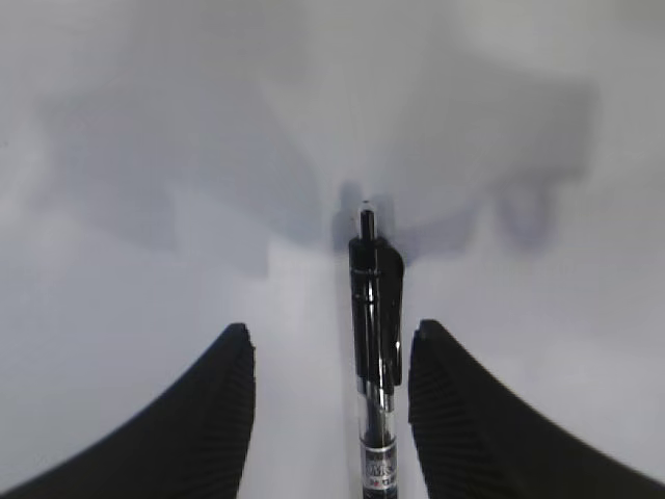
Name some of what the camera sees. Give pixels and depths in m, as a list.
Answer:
- black pen [375,343]: 0.152 m

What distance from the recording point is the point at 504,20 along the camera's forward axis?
13.9cm

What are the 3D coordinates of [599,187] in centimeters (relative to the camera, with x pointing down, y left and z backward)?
(-1.3, -7.8, -15.2)

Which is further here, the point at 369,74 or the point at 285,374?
the point at 285,374

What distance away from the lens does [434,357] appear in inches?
3.82

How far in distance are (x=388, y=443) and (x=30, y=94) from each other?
14.6 cm

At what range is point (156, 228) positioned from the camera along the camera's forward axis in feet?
0.491

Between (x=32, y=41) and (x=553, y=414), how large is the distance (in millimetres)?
193

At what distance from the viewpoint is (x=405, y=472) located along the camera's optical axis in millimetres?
175

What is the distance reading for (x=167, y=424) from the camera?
0.076m

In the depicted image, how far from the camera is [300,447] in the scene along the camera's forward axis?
17.1 cm

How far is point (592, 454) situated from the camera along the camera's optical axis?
0.069 m

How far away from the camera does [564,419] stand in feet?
0.566

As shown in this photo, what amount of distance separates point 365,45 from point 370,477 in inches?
5.23

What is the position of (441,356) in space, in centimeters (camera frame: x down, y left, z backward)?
(2.4, -2.0, -9.8)

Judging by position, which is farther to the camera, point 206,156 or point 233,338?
point 206,156

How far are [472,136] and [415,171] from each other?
0.019 metres
